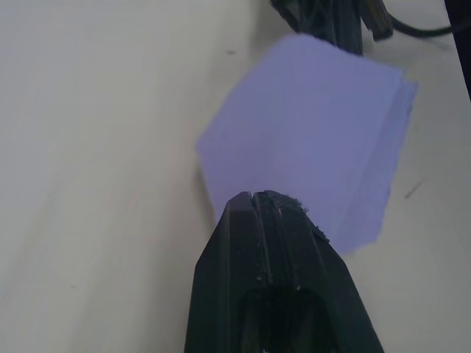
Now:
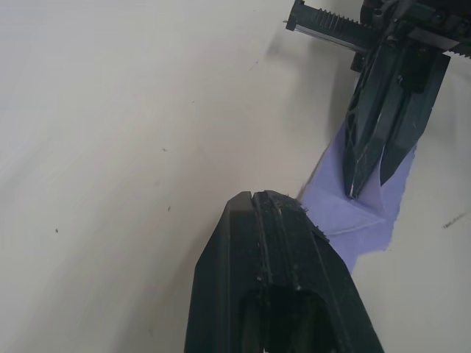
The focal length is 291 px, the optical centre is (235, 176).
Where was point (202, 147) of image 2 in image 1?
[189, 189]
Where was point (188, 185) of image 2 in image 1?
[184, 224]
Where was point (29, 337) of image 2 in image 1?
out of view
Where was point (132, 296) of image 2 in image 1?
[159, 327]
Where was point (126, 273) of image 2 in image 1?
[150, 309]
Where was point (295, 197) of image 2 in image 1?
hidden
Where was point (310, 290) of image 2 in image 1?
on the gripper
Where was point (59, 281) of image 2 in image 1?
[99, 328]
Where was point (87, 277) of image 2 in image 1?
[120, 320]
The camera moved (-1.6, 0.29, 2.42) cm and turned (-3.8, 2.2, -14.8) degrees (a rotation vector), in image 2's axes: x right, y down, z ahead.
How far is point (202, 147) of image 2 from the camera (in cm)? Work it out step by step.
In image 1: (189, 189)
Lens distortion: small
With the camera's turn undone = (189, 189) rotated by (3.8, -2.2, 14.8) degrees = (178, 156)
Shift in x = 178 − 202 = -24 px
Pixels from centre = 178 − 235 = -57 px
Depth = (focal length × move right − pixels from centre × move ahead) / shift = (291 × (-1.6) − (-57) × 2.42) / (-24) = (-465.6 − (-137.94)) / (-24) = -327.66 / (-24) = 13.7 cm
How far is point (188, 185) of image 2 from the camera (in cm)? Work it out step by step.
In image 1: (184, 224)
Lens distortion: small
With the camera's turn undone = (184, 224) rotated by (3.8, -2.2, 14.8) degrees = (165, 189)
Shift in x = 165 − 188 = -23 px
Pixels from centre = 165 − 235 = -70 px
Depth = (focal length × move right − pixels from centre × move ahead) / shift = (291 × (-1.6) − (-70) × 2.42) / (-23) = (-465.6 − (-169.4)) / (-23) = -296.2 / (-23) = 12.9 cm
